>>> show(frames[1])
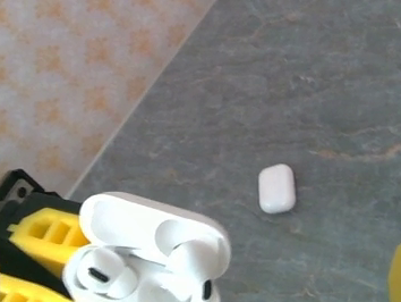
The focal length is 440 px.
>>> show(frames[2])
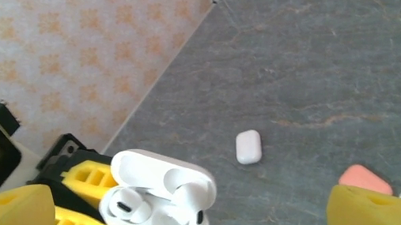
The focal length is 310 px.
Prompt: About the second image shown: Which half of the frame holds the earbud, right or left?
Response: Left

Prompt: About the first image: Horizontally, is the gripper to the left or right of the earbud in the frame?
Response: Right

